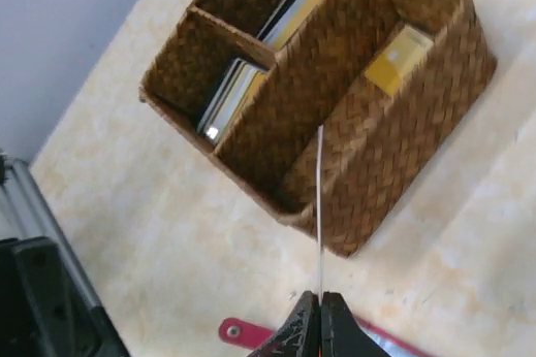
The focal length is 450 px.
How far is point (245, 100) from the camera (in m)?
0.430
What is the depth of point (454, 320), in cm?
29.6
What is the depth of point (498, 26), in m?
0.338
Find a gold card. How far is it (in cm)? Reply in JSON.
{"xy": [395, 62], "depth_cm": 37.0}
